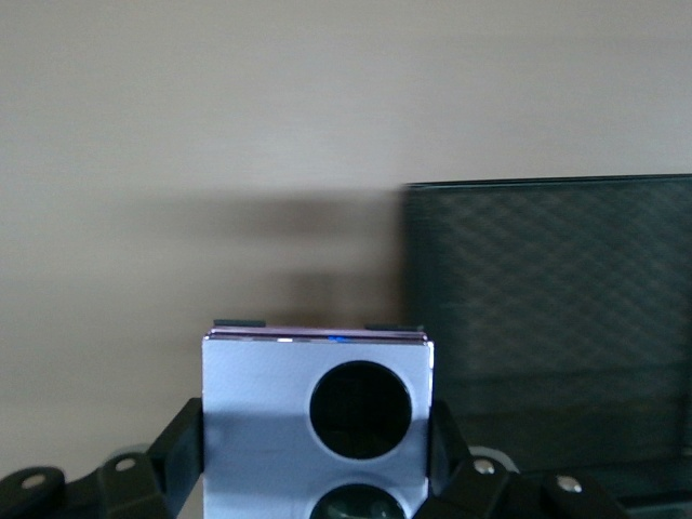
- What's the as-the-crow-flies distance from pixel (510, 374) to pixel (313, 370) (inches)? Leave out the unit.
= 9.6
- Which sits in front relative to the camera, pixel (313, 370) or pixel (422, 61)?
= pixel (313, 370)
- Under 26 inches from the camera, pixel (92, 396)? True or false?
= True.
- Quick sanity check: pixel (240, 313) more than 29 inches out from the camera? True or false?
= False.
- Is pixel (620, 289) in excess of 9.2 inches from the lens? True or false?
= True.
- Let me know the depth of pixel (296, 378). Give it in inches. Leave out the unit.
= 5.3
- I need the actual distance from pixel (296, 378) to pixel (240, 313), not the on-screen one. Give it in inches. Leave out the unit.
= 7.1
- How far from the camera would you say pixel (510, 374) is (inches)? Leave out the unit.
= 12.9
